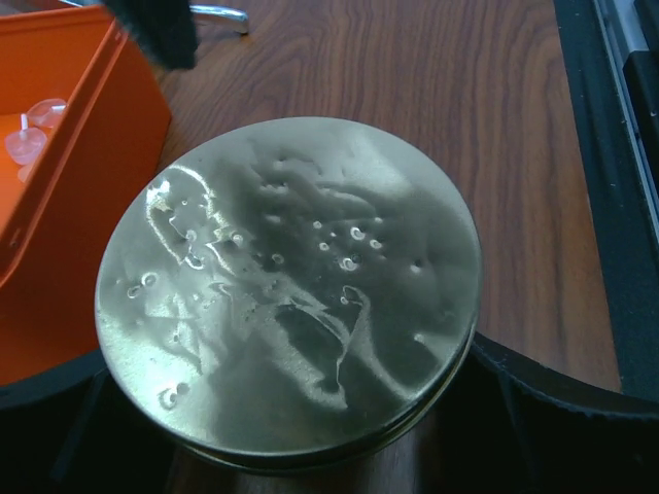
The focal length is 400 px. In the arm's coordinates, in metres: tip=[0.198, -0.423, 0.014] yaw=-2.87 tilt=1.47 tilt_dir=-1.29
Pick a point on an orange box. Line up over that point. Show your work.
Orange box: at (72, 56)
Where the gripper would land: (314, 316)
Offset right in the picture ≈ -0.140 m
Offset up in the picture ≈ 0.160 m
Picture right, in the arm's axes = (cos(yaw), sin(yaw)) = (cos(-2.87), sin(-2.87)) = (-0.963, -0.268)
Picture up, in the arm's axes = (-sin(yaw), cos(yaw)) = (0.268, -0.963)
Move = offset right × picture right + offset up × picture up = -0.140 × (-0.963, -0.268) + 0.160 × (0.268, -0.963) = (0.178, -0.117) m
Target = tip + move = (0.198, -0.423) + (0.178, -0.117) = (0.376, -0.540) m
Distance to move = √(0.178² + (-0.117)²) = 0.213 m
Lined up already (within 0.02 m)? 0.213 ≥ 0.02, so no
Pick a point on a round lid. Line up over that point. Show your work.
Round lid: at (289, 283)
Where the gripper would land: (314, 316)
Offset right in the picture ≈ 0.007 m (measured parallel to the ground, though from here the point appears left of the landing spot)
Offset up in the picture ≈ -0.025 m (measured parallel to the ground, though from here the point appears above the landing spot)
Picture right, in the arm's axes = (cos(yaw), sin(yaw)) = (cos(-2.87), sin(-2.87)) = (-0.963, -0.268)
Picture up, in the arm's axes = (-sin(yaw), cos(yaw)) = (0.268, -0.963)
Move = offset right × picture right + offset up × picture up = 0.007 × (-0.963, -0.268) + (-0.025) × (0.268, -0.963) = (-0.013, 0.022) m
Target = tip + move = (0.198, -0.423) + (-0.013, 0.022) = (0.185, -0.401) m
Distance to move = √((-0.013)² + 0.022²) = 0.026 m
Lined up already (within 0.02 m)? 0.026 ≥ 0.02, so no
